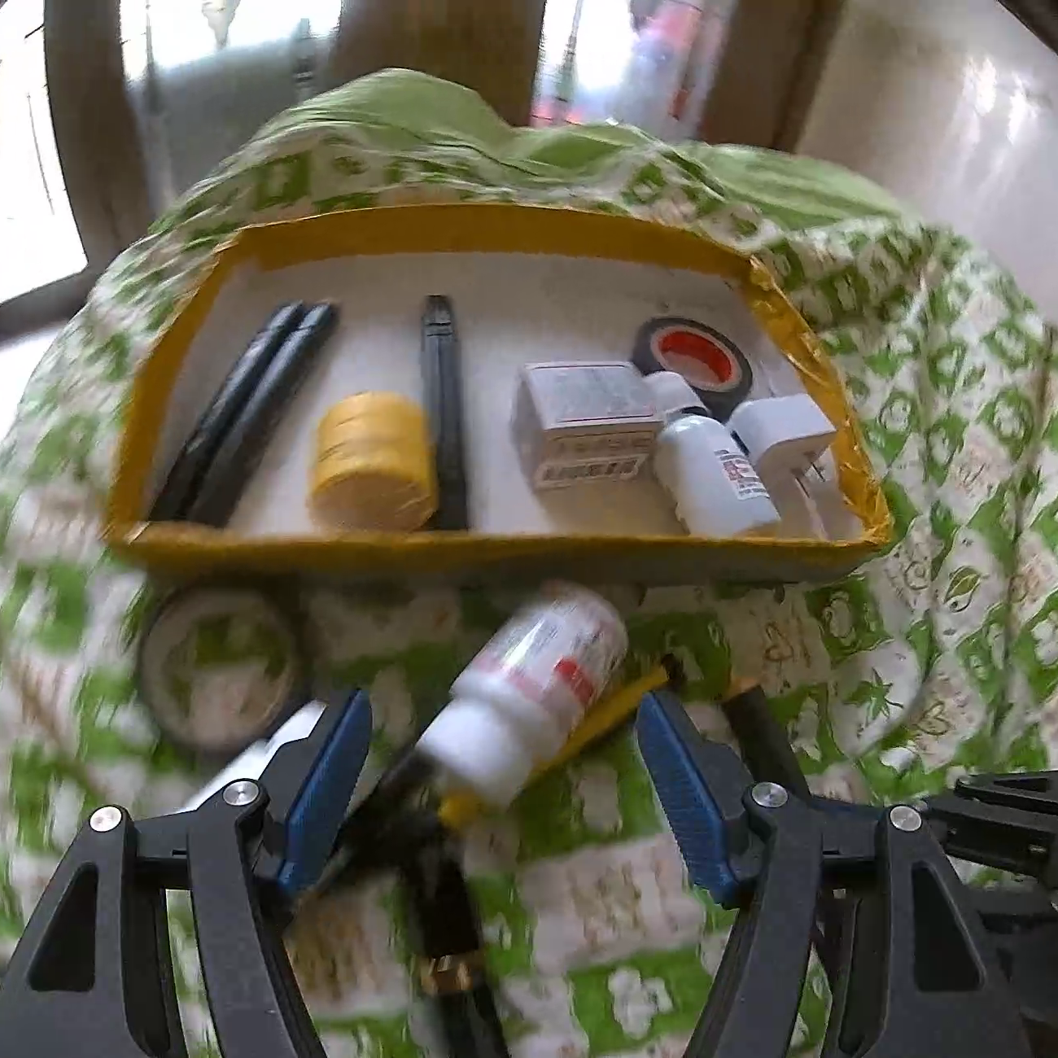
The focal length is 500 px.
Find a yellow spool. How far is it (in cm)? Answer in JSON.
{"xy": [372, 462], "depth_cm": 13.7}
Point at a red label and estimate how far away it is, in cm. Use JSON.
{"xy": [537, 684], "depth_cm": 12.0}
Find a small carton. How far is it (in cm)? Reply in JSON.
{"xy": [586, 424], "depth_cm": 16.1}
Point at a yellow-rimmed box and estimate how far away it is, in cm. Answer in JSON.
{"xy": [496, 548], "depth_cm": 13.4}
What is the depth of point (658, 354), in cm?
21.2
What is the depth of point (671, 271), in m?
0.238
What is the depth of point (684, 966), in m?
0.110
